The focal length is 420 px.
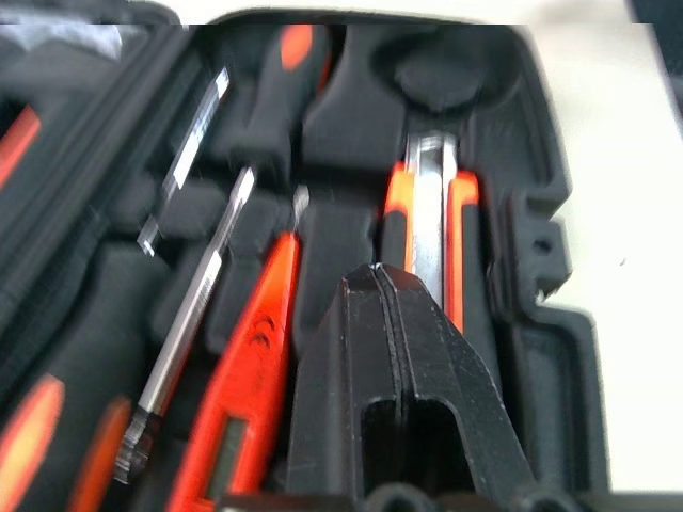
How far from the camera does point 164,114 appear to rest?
0.151m

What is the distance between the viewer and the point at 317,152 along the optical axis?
0.469 feet

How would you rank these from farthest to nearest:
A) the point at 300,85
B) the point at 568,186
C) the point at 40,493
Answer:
the point at 300,85 > the point at 568,186 > the point at 40,493

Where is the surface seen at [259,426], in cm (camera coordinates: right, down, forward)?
(-1.8, 3.8, 9.5)

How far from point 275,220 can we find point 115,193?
0.051m

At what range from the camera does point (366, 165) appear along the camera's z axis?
142 mm

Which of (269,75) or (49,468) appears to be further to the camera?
(269,75)

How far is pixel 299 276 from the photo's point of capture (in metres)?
0.119

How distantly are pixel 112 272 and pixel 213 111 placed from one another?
75mm

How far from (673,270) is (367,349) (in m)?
0.138

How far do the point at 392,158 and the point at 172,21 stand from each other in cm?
11.6

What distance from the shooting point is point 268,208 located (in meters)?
0.130

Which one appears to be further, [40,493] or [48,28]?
[48,28]

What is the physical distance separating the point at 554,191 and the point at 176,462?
126mm

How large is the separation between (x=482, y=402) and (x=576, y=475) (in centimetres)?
4.9

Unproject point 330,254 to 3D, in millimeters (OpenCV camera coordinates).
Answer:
(-3, -1, 121)

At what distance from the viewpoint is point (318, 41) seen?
17.3cm

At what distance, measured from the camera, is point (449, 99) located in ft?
0.530

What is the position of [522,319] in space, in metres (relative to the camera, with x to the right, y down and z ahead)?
(0.046, 0.016, 0.106)

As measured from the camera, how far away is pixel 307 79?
16.1 cm

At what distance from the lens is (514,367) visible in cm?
10.3

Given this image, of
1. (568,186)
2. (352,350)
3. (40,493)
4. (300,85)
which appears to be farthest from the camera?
(300,85)

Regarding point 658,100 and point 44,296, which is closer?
point 44,296
